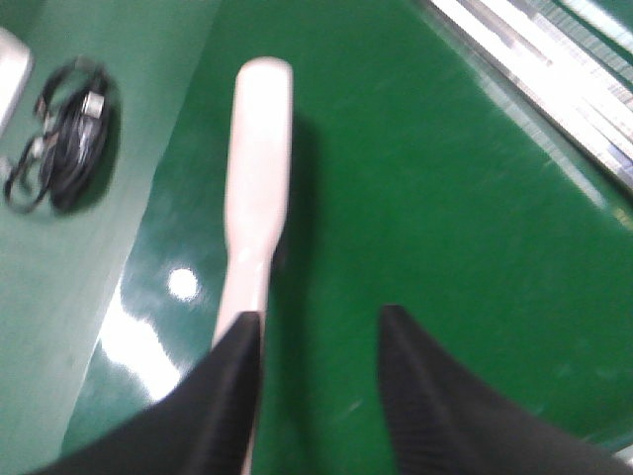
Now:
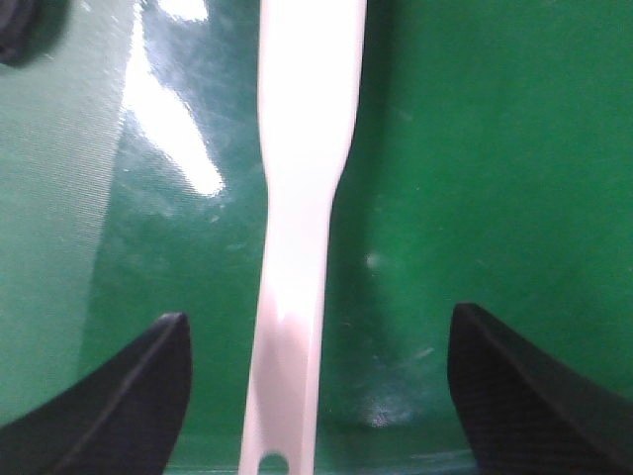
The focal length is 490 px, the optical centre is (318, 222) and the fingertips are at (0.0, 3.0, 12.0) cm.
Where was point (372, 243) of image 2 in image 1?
[309, 321]
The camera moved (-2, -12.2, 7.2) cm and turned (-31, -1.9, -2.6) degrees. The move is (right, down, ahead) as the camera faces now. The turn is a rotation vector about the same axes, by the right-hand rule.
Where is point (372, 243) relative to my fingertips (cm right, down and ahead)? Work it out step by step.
Match in image 1: (309, 321)
Lens distortion: small
Without the rotation = (309, 321) rotated by (31, 1.9, 2.6) degrees = (327, 48)
Parallax in y = 48 - 243 = -195 px
Pixels from centre = 48 - 222 = -174 px
Depth = (focal length · move down - pixels from centre · move ahead) / parallax = (490 · (-12.2) - (-174) · 7.2) / (-195) = (-5978 - (-1252.8)) / (-195) = -4725.2 / (-195) = 24.2 cm
Right of the camera = (x - centre x) · depth / focal length = (372 - 318) · 24.2 / 490 = 2.7 cm
Down from the camera = (y - centre y) · depth / focal length = (243 - 222) · 24.2 / 490 = 1.0 cm
From the fingertips = (right, down, depth) - fingertips = (2.7, 1.0, 24.2) - (0.0, 3.0, 12.0) = (2.7, -2.0, 12.2) cm
Is that point where the fingertips would close? no
